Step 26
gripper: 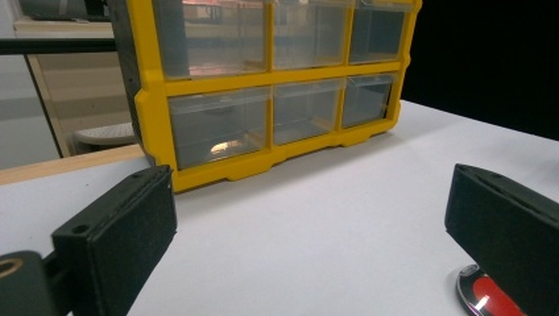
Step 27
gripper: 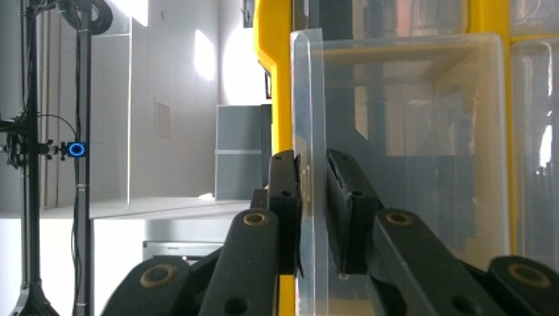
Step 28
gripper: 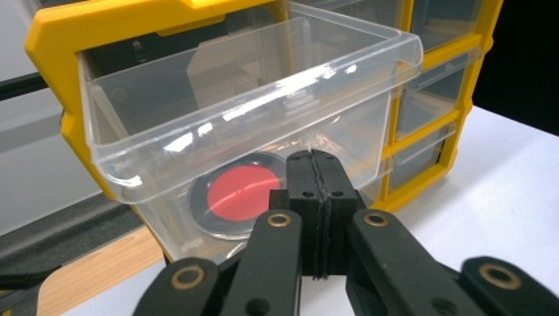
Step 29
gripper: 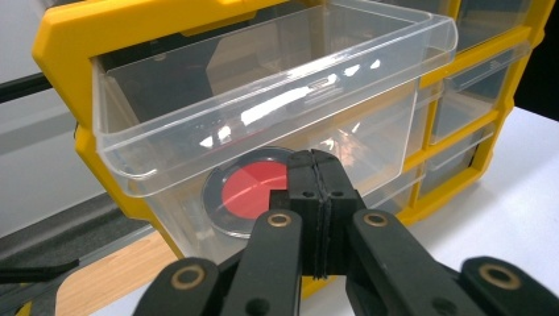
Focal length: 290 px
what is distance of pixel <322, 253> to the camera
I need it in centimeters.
8.5

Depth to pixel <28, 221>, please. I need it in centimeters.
126.0

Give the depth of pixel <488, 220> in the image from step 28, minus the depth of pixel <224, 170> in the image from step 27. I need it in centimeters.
-162.4

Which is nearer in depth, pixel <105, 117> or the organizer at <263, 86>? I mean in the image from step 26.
organizer at <263, 86>

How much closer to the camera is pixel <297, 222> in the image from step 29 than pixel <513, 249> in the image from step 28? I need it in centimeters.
26.6

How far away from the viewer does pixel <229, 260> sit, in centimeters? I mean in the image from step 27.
6.0

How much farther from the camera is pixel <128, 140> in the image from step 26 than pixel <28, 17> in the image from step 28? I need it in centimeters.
35.2

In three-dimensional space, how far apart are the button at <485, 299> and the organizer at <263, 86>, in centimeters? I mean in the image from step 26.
27.0

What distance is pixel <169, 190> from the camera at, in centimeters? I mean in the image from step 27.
262.0

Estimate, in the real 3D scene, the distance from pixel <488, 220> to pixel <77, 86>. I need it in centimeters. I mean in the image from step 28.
45.7

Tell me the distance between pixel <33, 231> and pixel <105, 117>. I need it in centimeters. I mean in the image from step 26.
123.9

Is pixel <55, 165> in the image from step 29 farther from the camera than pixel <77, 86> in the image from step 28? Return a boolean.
true

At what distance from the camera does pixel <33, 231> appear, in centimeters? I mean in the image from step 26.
25.1

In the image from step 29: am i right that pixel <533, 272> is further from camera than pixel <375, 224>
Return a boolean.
true

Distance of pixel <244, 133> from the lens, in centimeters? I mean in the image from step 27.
196.7

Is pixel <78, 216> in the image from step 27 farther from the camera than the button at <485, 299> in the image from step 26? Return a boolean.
true

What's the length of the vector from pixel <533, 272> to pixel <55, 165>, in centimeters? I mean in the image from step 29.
150.3

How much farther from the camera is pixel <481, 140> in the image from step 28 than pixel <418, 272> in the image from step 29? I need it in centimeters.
44.0

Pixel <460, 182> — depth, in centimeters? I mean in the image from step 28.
42.8

